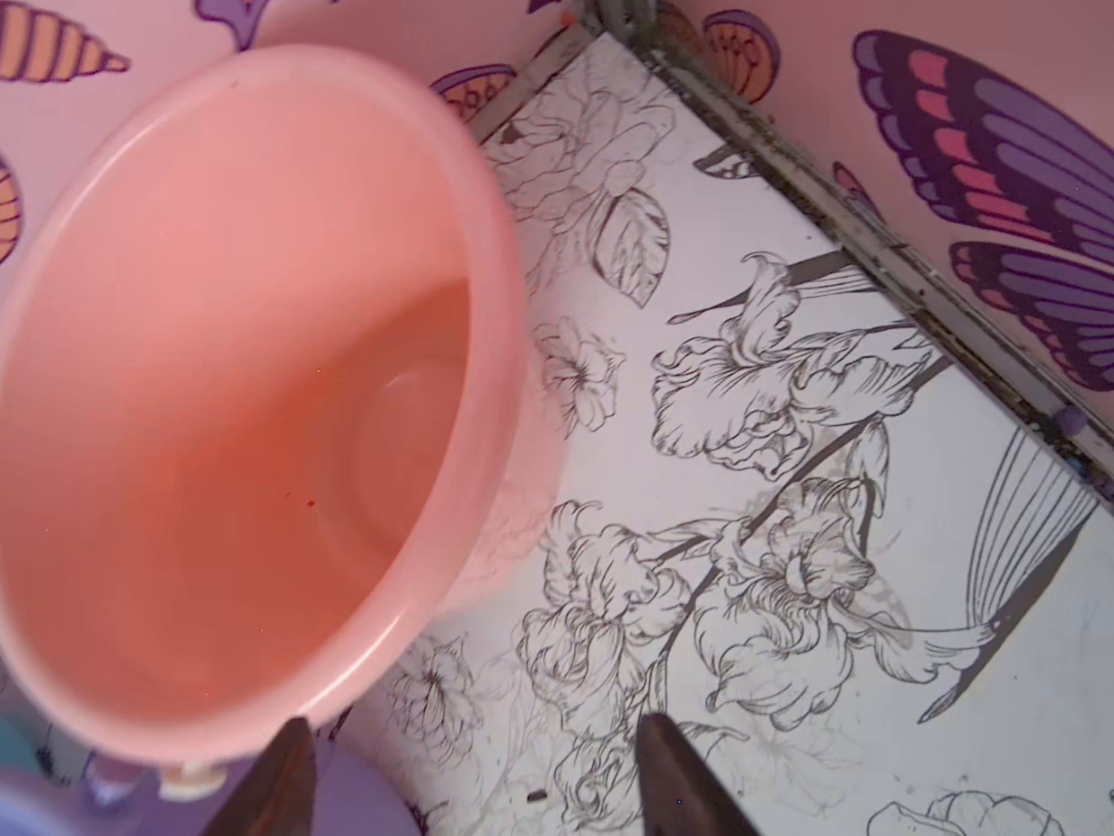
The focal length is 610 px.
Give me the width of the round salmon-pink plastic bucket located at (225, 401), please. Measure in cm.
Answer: 20.5 cm
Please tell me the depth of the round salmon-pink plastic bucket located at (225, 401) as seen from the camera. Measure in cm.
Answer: 30.4 cm
